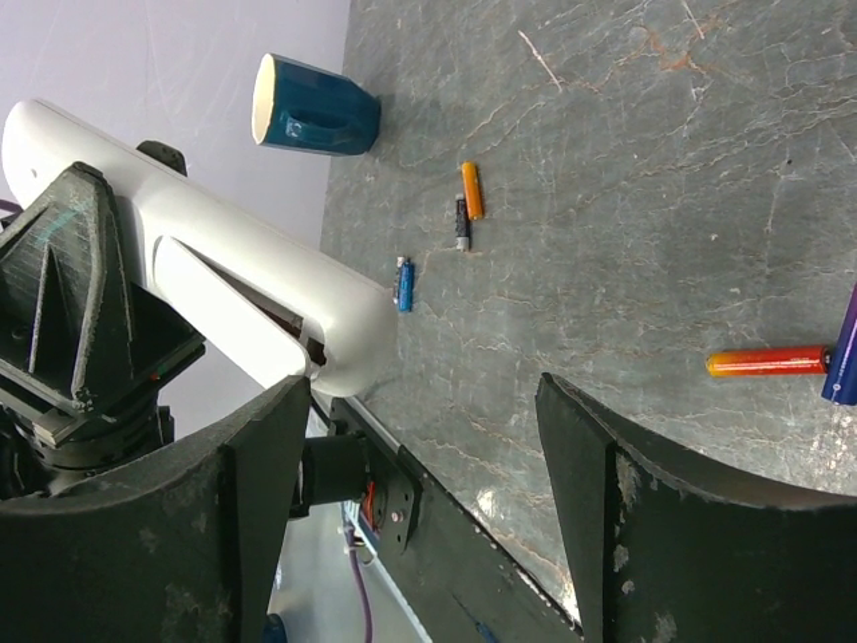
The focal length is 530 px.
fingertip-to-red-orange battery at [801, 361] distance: 15 centimeters
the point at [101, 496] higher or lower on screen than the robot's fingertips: lower
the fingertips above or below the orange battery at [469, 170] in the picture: below
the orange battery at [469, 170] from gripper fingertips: 27 centimeters
